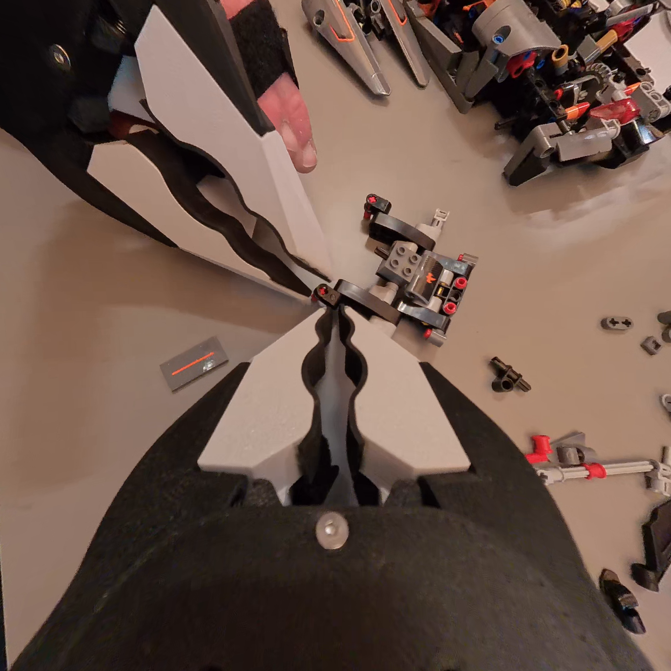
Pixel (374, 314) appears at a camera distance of 5.8 inches.
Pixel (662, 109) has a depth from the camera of 6.3 inches.
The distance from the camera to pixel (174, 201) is 4.6 inches.
